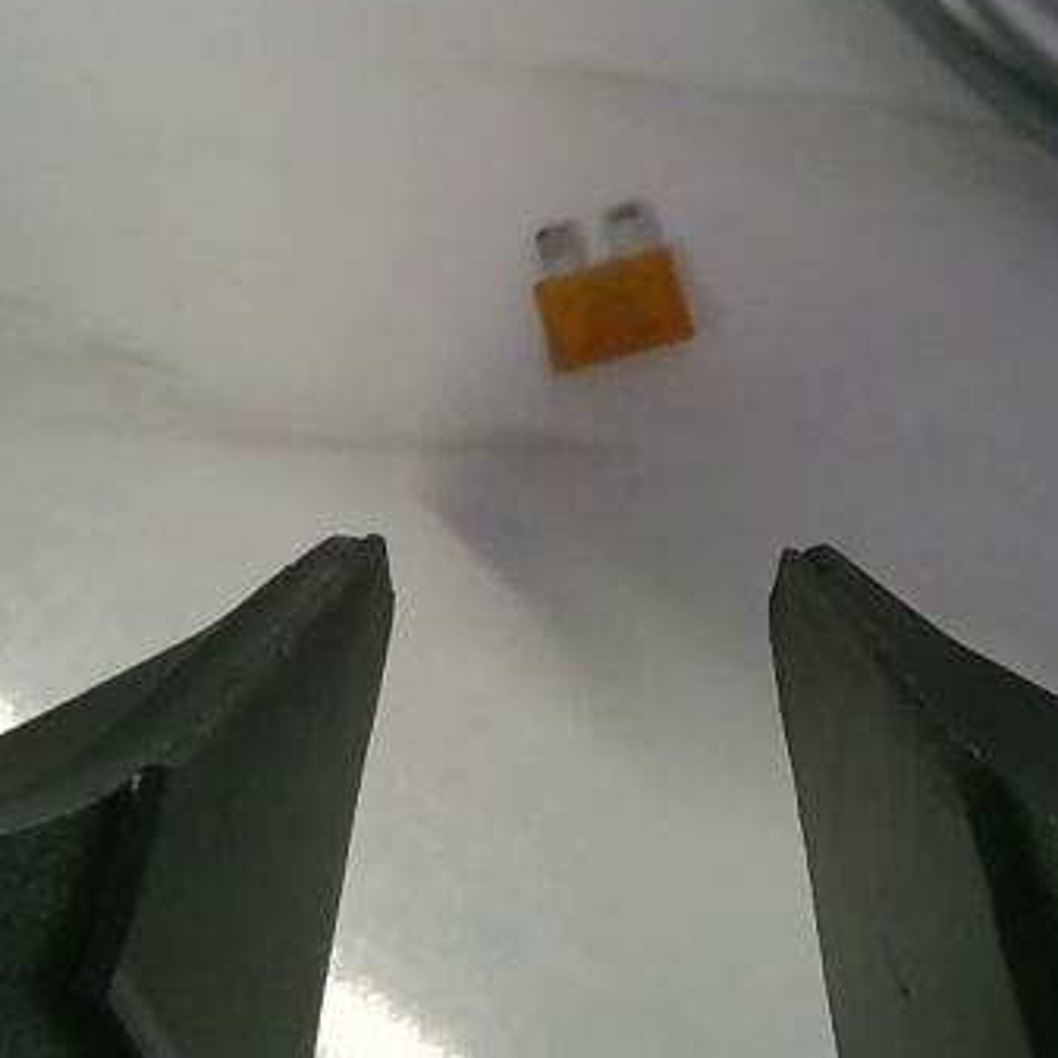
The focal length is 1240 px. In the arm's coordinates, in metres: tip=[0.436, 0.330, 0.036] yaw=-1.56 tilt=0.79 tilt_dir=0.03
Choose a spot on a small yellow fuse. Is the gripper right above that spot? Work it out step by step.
Small yellow fuse: at (616, 309)
Where the gripper would land: (565, 542)
Gap right in the image ≈ 0.007 m
Gap up in the image ≈ 0.032 m
Image right, in the arm's axes = (cos(yaw), sin(yaw)) = (cos(-1.56), sin(-1.56)) = (0.011, -1.000)
Image up, in the arm's axes = (-sin(yaw), cos(yaw)) = (1.000, 0.011)
Move = gap right · image right + gap up · image up = 0.007 · (0.011, -1.000) + 0.032 · (1.000, 0.011) = (0.032, -0.007) m
Target = tip + move = (0.436, 0.330) + (0.032, -0.007) = (0.468, 0.323) m
Length of the move = √(0.032² + (-0.007)²) = 0.033 m
Lined up (within 0.02 m)? 0.033 ≥ 0.02, so no
